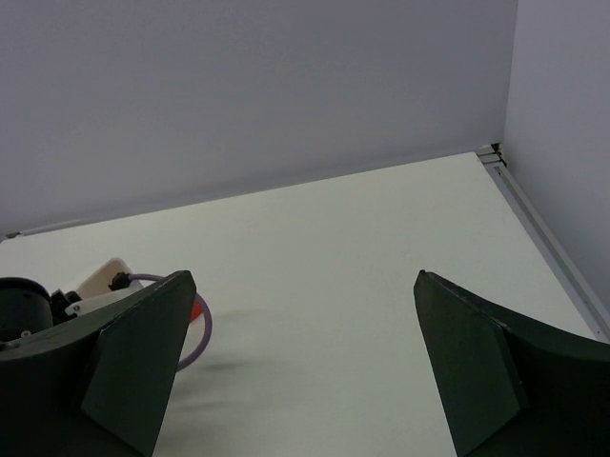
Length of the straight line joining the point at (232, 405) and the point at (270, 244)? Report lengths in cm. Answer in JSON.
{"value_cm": 27.5}
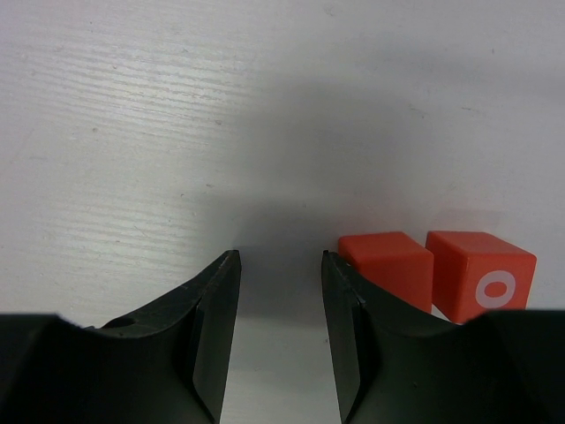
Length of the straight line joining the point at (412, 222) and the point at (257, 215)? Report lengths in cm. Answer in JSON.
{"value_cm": 6.8}
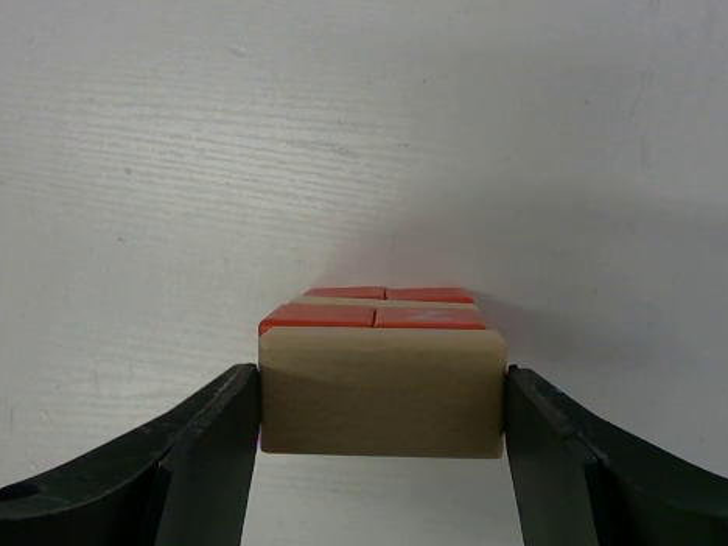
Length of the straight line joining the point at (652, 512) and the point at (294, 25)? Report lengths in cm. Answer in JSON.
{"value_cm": 20.2}
